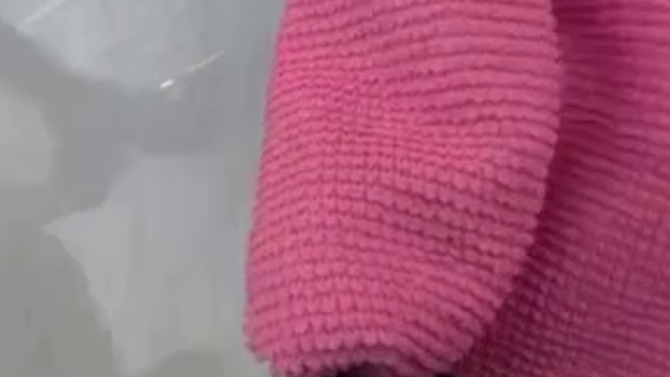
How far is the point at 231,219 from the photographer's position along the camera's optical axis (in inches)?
6.34

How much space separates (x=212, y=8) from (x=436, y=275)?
0.359 feet

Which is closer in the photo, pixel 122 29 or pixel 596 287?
pixel 596 287

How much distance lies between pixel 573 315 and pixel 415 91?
0.04 m

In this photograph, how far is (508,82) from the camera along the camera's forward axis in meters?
0.10

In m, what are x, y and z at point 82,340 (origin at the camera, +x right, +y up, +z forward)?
(-0.063, -0.038, 0.182)

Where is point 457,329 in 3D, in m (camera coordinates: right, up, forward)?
(0.015, -0.017, 0.092)

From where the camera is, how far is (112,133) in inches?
7.53

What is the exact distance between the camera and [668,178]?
0.11m

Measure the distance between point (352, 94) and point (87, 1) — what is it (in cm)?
13.6

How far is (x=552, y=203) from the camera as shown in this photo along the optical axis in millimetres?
114

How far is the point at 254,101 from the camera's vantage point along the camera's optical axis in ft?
0.54

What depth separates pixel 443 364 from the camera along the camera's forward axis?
3.57 inches

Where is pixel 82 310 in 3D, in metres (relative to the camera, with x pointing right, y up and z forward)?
(-0.064, -0.031, 0.185)

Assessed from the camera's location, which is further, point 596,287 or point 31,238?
point 31,238

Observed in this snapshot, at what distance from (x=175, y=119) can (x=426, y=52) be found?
0.307 ft

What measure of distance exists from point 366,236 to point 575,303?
3.7 centimetres

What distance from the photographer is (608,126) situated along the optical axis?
11.3 cm

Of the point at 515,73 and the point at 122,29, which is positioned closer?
the point at 515,73

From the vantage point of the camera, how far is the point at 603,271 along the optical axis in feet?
0.36

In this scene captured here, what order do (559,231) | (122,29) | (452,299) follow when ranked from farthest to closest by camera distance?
(122,29) → (559,231) → (452,299)

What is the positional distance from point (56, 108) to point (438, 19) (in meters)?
0.14

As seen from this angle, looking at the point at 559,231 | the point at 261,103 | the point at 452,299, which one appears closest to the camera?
the point at 452,299
